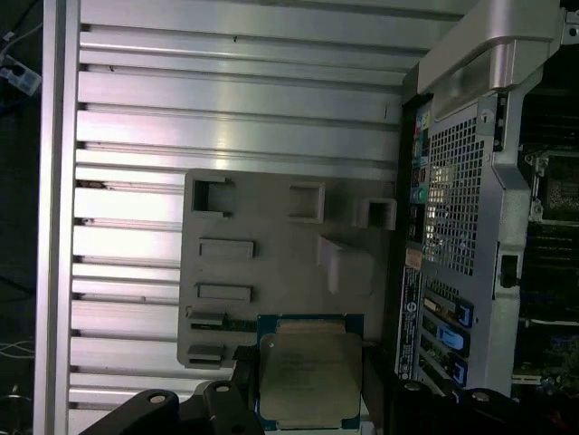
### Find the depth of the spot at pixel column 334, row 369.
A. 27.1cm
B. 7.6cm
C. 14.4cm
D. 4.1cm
C

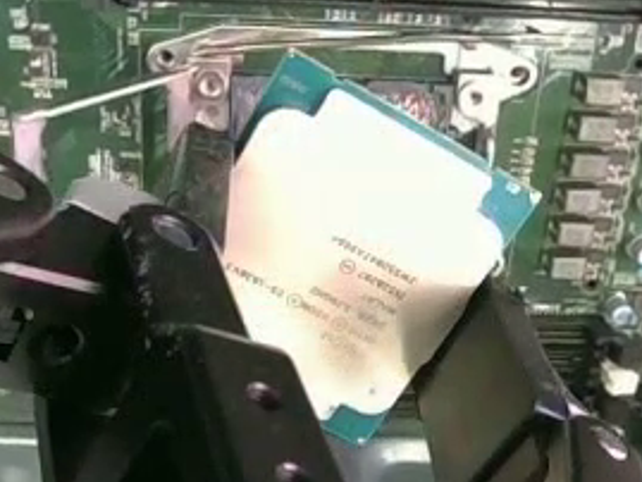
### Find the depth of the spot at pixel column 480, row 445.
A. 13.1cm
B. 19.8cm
A

